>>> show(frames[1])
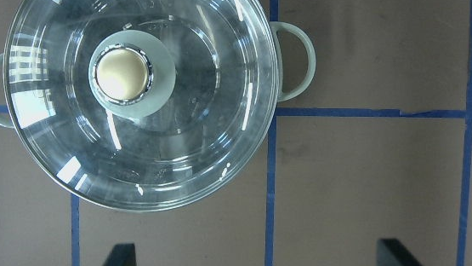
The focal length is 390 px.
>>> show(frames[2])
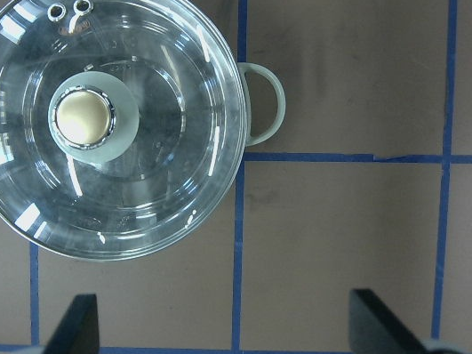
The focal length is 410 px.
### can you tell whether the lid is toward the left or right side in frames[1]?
left

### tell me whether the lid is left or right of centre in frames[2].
left

